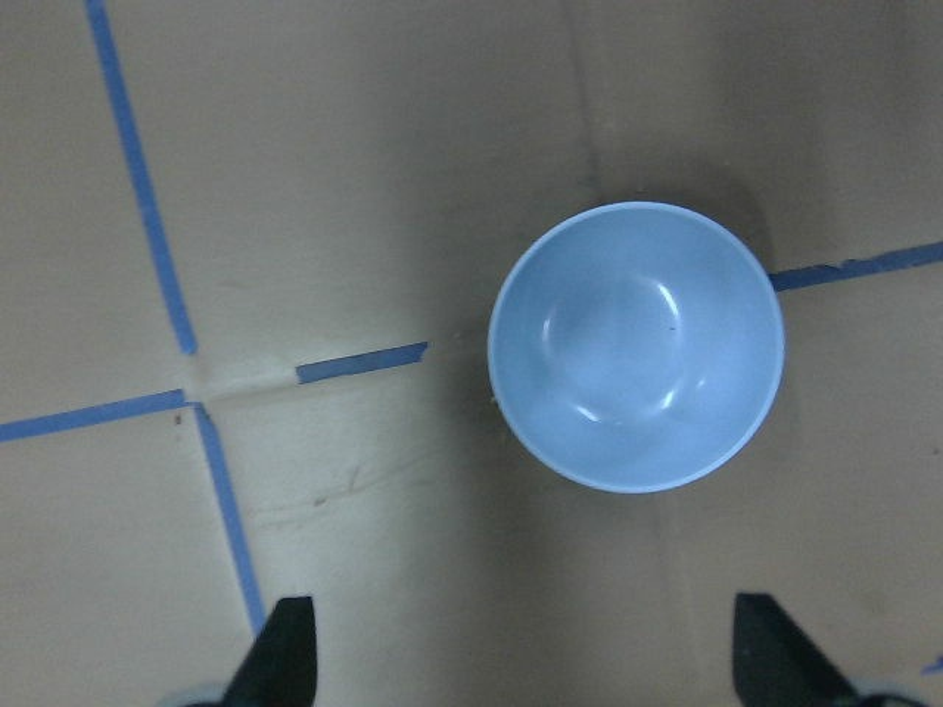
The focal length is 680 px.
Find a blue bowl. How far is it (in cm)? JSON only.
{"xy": [637, 346], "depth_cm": 36.3}
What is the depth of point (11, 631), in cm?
39.6
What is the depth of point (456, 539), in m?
0.386
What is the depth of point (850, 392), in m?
0.372
